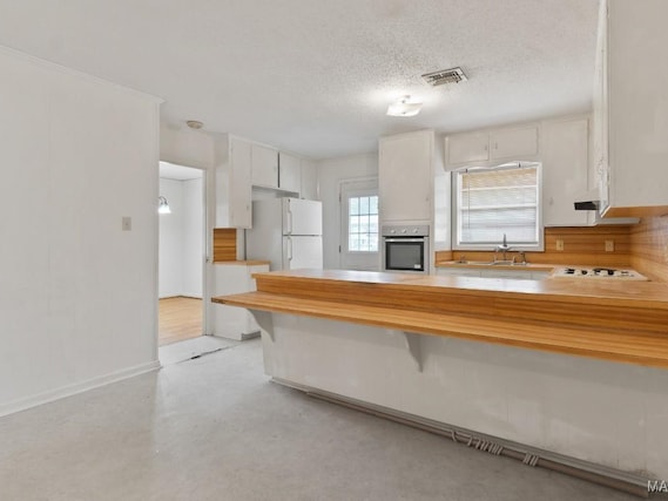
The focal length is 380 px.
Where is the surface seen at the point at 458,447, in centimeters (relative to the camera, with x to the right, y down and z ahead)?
(69, 110, 209)

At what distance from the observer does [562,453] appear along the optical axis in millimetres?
1808

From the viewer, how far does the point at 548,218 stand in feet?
13.2

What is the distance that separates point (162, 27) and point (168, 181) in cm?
579

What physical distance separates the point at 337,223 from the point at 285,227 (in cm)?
125

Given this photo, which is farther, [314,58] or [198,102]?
[198,102]

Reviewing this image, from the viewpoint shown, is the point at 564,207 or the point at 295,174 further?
the point at 295,174

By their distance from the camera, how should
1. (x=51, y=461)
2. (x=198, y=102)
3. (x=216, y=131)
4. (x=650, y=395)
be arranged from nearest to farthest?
(x=650, y=395)
(x=51, y=461)
(x=198, y=102)
(x=216, y=131)

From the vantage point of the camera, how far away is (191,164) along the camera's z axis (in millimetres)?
4552

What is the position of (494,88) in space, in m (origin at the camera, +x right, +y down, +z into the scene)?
(1.37, -1.38, 3.18)

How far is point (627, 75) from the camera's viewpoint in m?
1.46

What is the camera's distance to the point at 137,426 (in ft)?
7.97

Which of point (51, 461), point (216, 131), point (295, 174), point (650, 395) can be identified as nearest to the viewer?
point (650, 395)

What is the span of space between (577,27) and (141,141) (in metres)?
3.41

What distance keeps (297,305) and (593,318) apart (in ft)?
5.22

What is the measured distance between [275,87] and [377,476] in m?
2.90

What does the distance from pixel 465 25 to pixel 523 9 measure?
1.03ft

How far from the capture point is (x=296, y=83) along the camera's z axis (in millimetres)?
3120

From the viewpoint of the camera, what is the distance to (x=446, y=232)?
4656mm

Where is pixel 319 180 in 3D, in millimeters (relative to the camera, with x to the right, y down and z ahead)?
(-219, -1123, 6070)

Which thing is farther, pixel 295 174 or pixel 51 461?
pixel 295 174

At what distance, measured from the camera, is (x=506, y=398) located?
1.95m

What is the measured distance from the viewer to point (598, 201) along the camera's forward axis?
2427 mm
